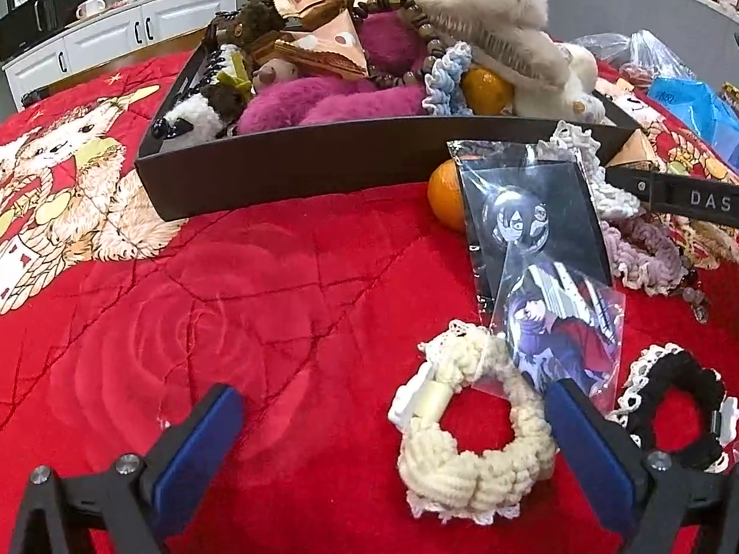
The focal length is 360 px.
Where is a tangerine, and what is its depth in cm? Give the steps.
Position in the image: (444, 193)
Opposite edges: (439, 166), (450, 228)
Apparent span = sqrt((450 - 439)^2 + (228 - 166)^2) = 63 px
Physical span ≈ 2.8 cm
Depth = focal length * physical span / apparent span = 360 * 2.8 / 63 = 16.0 cm
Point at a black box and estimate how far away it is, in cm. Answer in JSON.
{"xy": [299, 161], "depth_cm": 15.3}
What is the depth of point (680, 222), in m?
0.197
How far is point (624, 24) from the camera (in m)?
0.605
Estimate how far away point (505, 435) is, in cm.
10.7
